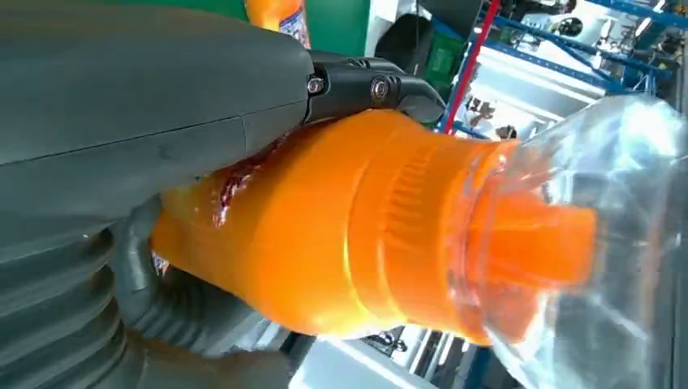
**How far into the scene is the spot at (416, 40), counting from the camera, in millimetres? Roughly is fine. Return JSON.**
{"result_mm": 923}

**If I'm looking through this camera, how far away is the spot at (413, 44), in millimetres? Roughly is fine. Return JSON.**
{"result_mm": 924}

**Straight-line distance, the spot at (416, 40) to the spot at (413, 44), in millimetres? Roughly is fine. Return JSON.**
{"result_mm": 13}

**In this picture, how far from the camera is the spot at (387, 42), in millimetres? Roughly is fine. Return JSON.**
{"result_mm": 919}

